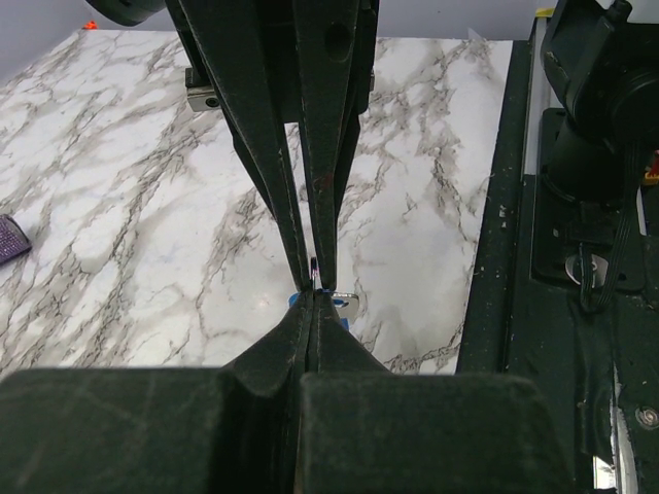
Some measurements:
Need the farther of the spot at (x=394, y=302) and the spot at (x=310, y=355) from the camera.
spot at (x=394, y=302)
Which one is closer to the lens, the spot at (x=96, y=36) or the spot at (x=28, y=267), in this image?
spot at (x=28, y=267)
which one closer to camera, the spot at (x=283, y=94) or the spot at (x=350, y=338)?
spot at (x=350, y=338)
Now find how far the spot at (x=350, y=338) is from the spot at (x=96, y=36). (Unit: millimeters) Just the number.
786
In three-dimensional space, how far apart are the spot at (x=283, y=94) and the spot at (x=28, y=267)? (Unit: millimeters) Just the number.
360
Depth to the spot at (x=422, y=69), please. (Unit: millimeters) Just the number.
472
